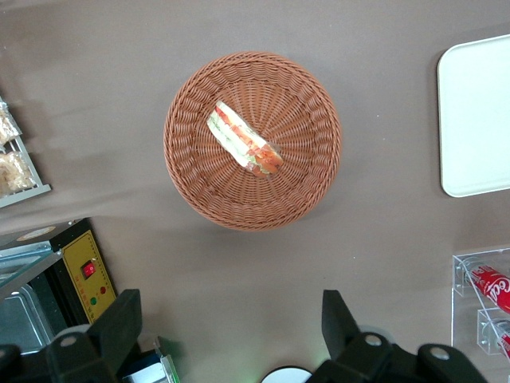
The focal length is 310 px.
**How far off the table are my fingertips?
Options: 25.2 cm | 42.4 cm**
42.4 cm

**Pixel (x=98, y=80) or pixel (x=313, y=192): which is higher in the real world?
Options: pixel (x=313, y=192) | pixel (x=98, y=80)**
pixel (x=313, y=192)

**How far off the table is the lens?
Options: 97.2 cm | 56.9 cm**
56.9 cm

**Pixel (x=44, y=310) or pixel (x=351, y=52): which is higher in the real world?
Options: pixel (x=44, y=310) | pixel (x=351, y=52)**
pixel (x=44, y=310)

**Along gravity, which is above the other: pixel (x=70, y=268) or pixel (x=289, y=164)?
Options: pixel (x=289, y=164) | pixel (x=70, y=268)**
pixel (x=70, y=268)

